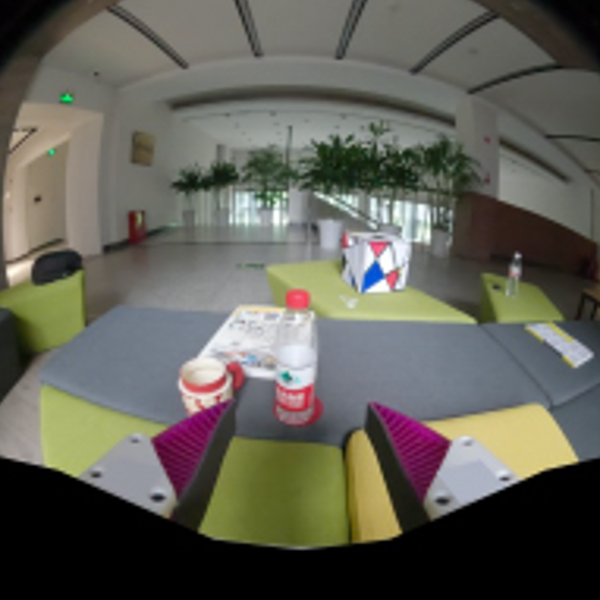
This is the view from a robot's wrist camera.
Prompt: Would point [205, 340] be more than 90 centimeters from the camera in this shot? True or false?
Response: false

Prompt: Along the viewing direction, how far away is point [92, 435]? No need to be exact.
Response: approximately 34 centimeters

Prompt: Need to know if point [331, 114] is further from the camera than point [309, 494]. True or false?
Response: true

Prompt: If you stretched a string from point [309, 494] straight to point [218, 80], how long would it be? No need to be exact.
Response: approximately 535 centimeters

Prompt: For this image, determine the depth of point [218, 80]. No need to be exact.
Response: approximately 343 centimeters

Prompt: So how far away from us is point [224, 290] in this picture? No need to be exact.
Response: approximately 220 centimeters

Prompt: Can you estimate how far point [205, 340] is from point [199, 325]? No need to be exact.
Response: approximately 10 centimeters

